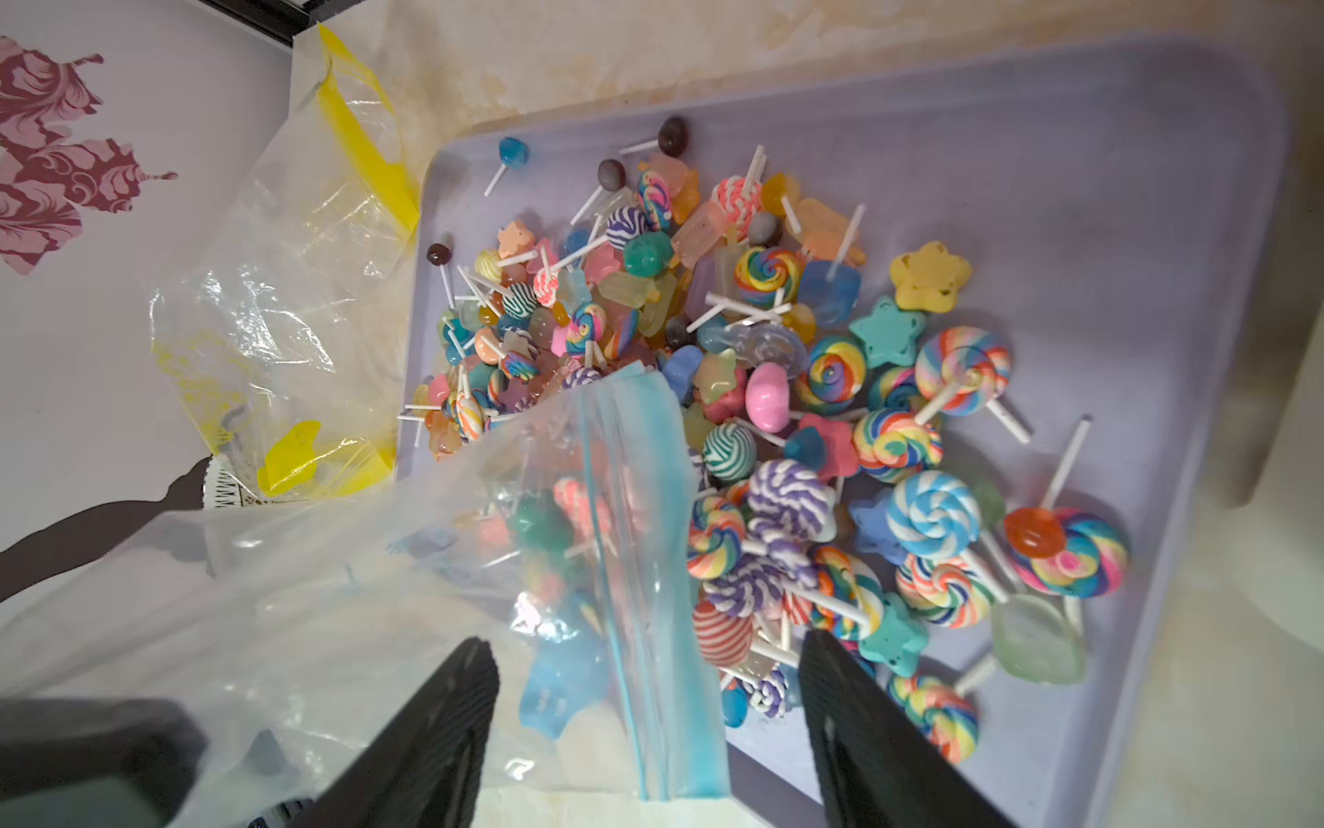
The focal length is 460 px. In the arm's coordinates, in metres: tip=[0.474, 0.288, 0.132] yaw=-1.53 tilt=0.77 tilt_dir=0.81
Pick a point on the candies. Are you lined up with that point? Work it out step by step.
Candies: pixel (767, 398)
Where the gripper would land if lowered straight down: (778, 572)
Gap right in the picture ≈ -0.003 m
Gap up in the picture ≈ 0.056 m
Picture right, in the arm's axes = (cos(yaw), sin(yaw)) = (cos(-1.53), sin(-1.53)) = (0.041, -0.999)
Picture up, in the arm's axes = (-sin(yaw), cos(yaw)) = (0.999, 0.041)
Move = gap right × picture right + gap up × picture up = -0.003 × (0.041, -0.999) + 0.056 × (0.999, 0.041) = (0.056, 0.005) m
New position = tip + move = (0.474, 0.288) + (0.056, 0.005) = (0.530, 0.293) m
Length of the move = √(0.056² + 0.005²) = 0.056 m
Lined up (within 0.02 m)? 0.056 ≥ 0.02, so no
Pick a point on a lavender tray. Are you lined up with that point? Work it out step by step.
Lavender tray: pixel (1076, 178)
Where the gripper would land if lowered straight down: (778, 572)
Gap right in the picture ≈ 0.086 m
Gap up in the picture ≈ 0.119 m
Picture right, in the arm's axes = (cos(yaw), sin(yaw)) = (cos(-1.53), sin(-1.53)) = (0.041, -0.999)
Picture up, in the arm's axes = (-sin(yaw), cos(yaw)) = (0.999, 0.041)
Move = gap right × picture right + gap up × picture up = 0.086 × (0.041, -0.999) + 0.119 × (0.999, 0.041) = (0.122, -0.081) m
New position = tip + move = (0.474, 0.288) + (0.122, -0.081) = (0.596, 0.207) m
Length of the move = √(0.122² + (-0.081)²) = 0.146 m
Lined up (within 0.02 m)? 0.146 ≥ 0.02, so no
